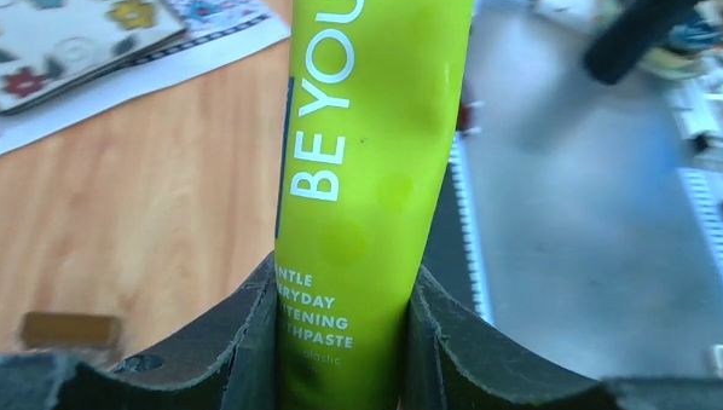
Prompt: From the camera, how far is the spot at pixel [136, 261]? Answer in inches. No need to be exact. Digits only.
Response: 17

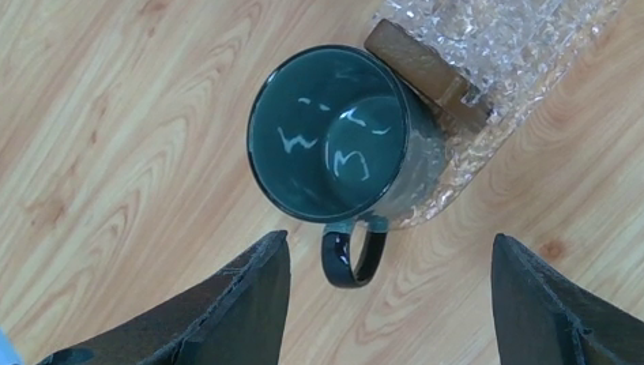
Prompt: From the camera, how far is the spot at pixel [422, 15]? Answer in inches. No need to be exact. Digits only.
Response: 12

